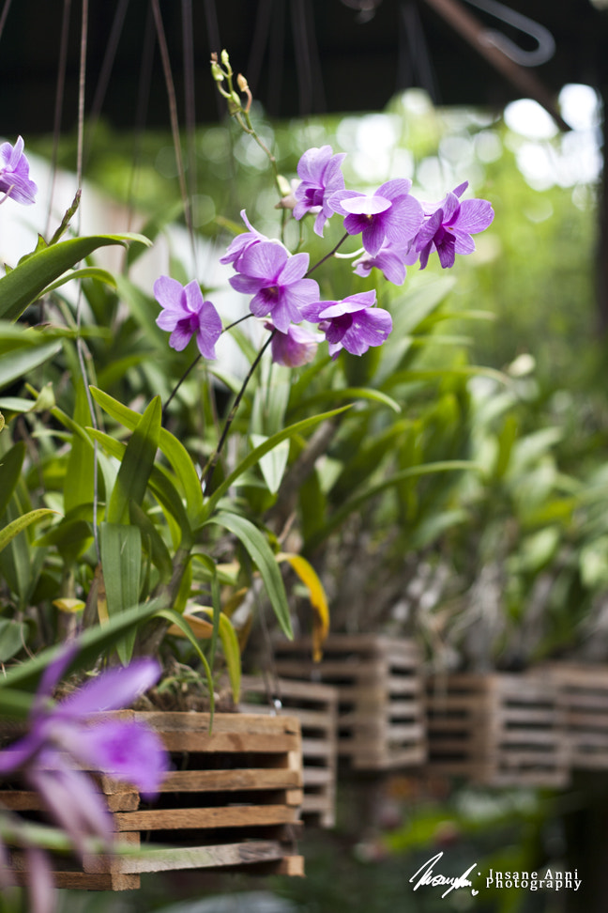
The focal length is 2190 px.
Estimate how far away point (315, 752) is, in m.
2.087
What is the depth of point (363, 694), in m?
2.213
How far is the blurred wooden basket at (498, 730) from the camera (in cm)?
263.2
